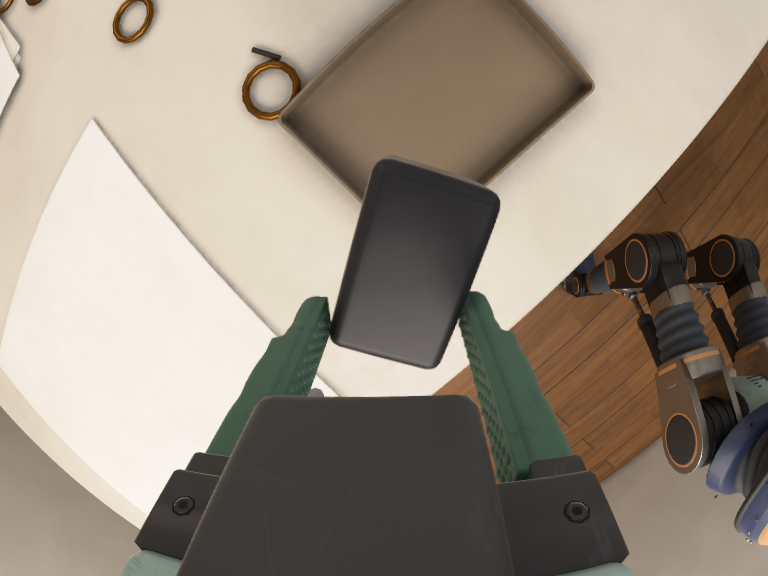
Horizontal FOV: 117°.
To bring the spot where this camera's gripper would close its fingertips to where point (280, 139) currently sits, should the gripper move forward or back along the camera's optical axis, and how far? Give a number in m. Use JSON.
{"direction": "forward", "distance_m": 0.136}

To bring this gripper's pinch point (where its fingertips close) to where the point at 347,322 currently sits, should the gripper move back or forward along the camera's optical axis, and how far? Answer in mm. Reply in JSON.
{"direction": "back", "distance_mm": 19}

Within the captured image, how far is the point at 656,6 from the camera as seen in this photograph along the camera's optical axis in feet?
0.749

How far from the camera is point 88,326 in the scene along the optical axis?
0.386 meters

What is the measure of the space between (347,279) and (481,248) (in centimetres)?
5.2

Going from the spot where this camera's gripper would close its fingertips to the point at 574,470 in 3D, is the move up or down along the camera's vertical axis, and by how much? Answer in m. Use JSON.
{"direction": "down", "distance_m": 0.028}

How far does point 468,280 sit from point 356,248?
0.044m

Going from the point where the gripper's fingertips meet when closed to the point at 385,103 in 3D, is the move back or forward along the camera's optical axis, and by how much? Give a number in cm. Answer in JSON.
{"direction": "forward", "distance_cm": 11.9}

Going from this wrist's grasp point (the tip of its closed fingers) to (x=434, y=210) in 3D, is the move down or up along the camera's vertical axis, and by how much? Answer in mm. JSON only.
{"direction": "up", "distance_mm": 38}

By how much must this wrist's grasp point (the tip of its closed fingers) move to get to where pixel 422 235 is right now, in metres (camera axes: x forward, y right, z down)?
(-0.034, 0.009, -0.029)

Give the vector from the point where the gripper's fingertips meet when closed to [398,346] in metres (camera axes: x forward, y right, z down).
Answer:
(-0.016, 0.001, 0.013)

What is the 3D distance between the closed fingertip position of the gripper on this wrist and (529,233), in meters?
0.212

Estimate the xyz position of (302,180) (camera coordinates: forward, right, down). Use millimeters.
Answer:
(318, -72, -95)

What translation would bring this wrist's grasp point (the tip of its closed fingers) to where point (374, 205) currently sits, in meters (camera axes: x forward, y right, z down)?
(-0.037, -0.008, -0.040)

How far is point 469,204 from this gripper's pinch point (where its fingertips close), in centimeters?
6.1

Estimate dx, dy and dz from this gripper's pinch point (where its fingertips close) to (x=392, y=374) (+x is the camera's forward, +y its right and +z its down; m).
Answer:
(0.220, 0.004, 0.080)

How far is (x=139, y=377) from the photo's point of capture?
1.343 feet

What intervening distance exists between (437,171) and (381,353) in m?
0.076

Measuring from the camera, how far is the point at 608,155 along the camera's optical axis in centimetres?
29.3

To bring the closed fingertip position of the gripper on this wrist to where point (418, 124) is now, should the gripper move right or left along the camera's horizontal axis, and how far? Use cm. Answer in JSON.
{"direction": "right", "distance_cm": 2.4}
